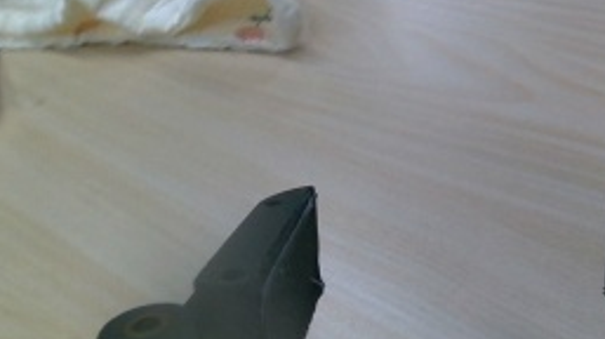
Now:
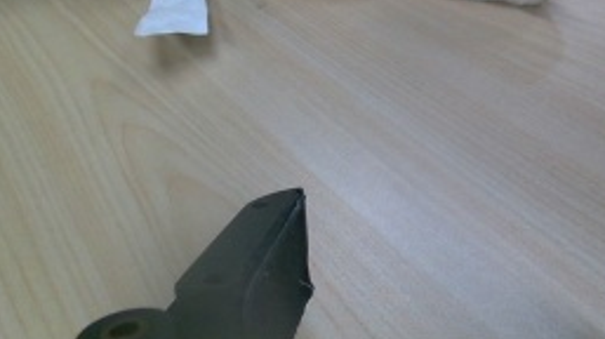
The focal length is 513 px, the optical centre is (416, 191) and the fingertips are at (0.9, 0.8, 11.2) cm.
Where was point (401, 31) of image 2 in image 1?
[175, 87]
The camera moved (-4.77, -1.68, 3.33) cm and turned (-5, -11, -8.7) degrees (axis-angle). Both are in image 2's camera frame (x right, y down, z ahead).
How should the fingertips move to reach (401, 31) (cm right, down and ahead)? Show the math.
Same point in image 1: (175, 87)
Lens distortion: small
Without the rotation = (175, 87) rotated by (5, 11, 8.7) degrees = (303, 21)
Shift in x = 303 − 401 = -98 px
Pixels from centre = 303 − 416 = -113 px
Depth = (focal length × move right − pixels from centre × move ahead) / shift = (513 × (-4.77) − (-113) × 3.33) / (-98) = (-2447.01 − (-376.29)) / (-98) = -2070.72 / (-98) = 21.1 cm
Right of the camera = (x − centre x) × depth / focal length = (401 − 416) × 21.1 / 513 = -0.6 cm
Down from the camera = (y − centre y) × depth / focal length = (31 − 191) × 21.1 / 513 = -6.6 cm
Offset = (right, down, depth) − fingertips = (-0.6, -6.6, 21.1) − (0.9, 0.8, 11.2) = (-1.5, -7.4, 9.9) cm
Between the fingers? no
